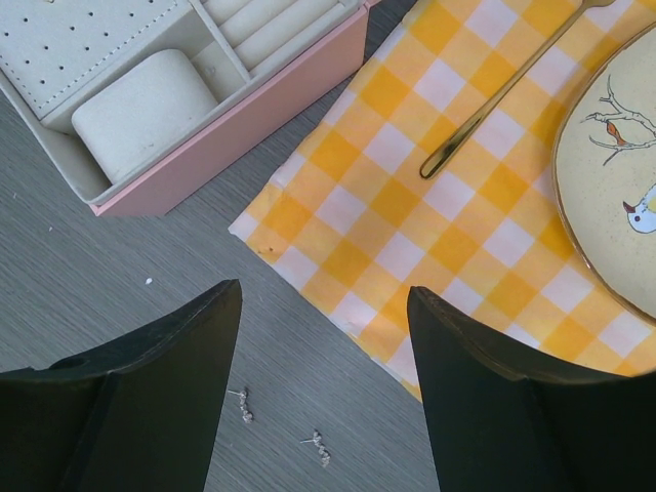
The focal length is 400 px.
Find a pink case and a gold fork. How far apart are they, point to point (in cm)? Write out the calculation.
Pink case: pixel (333, 58), depth: about 22.2 cm
Gold fork: pixel (438, 159), depth: about 26.7 cm
Gap across the image: about 8.4 cm
Depth gap = 26.7 - 22.2 = 4.5 cm
Distance = sqrt(gap across the image^2 + depth gap^2) = sqrt(8.4^2 + 4.5^2) = 9.5 cm
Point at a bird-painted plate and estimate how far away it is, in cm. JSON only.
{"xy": [605, 154], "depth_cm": 25.4}
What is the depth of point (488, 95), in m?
0.26
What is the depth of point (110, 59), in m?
0.20
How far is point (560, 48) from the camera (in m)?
0.26
